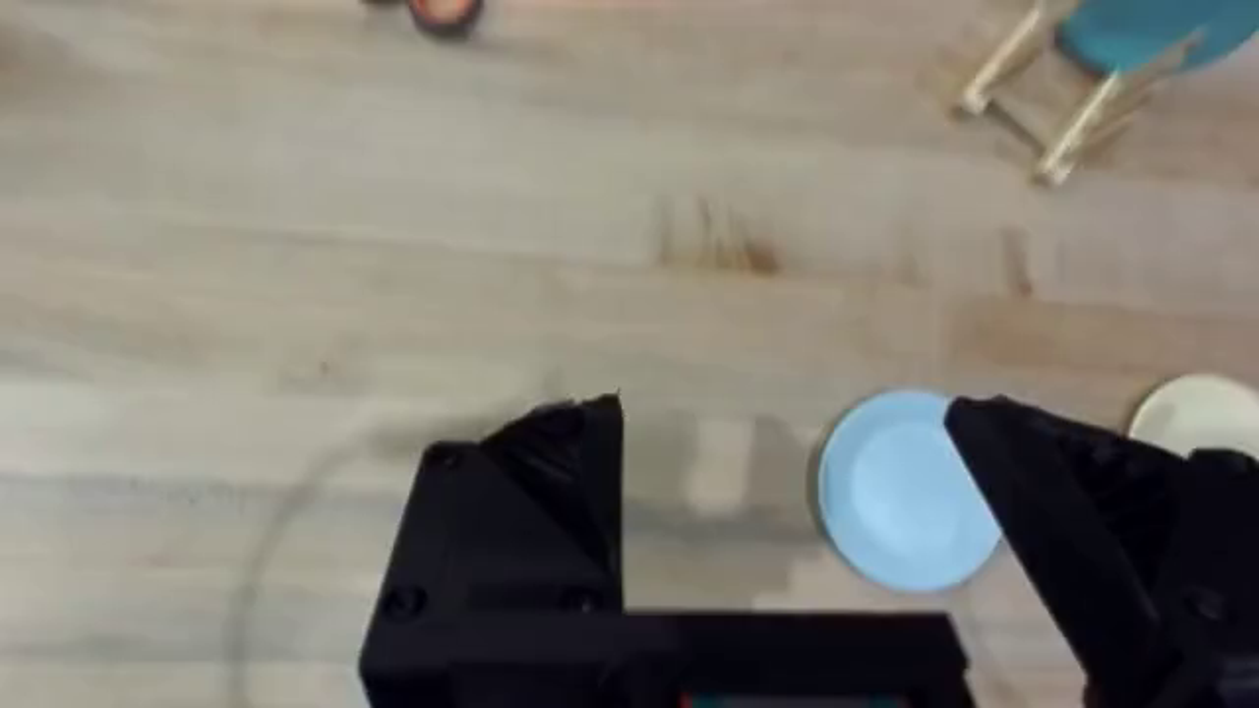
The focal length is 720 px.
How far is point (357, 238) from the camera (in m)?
0.396
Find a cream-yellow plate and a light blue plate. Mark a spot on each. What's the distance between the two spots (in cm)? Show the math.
Cream-yellow plate: at (1200, 412), depth ≈ 44.3 cm
Light blue plate: at (907, 518), depth ≈ 40.9 cm
Difference across the image ≈ 20.3 cm
Depth difference = 44.3 - 40.9 = 3.4 cm
Distance = √(difference across the image² + depth difference²) = √(20.3² + 3.4²) = 20.6 cm
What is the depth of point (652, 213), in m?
0.422
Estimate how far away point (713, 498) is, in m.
0.400
